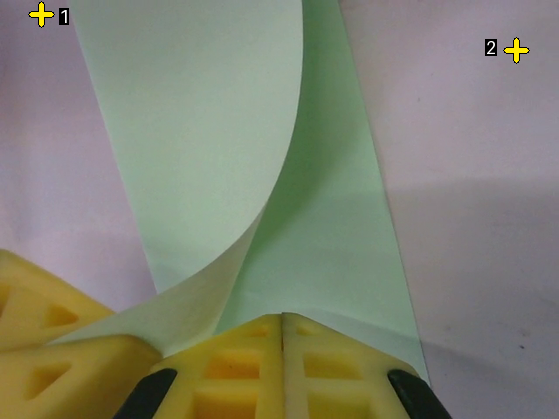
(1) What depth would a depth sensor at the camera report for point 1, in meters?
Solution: 0.146 m
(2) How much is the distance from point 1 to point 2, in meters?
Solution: 0.176 m
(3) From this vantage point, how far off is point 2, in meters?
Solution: 0.063 m
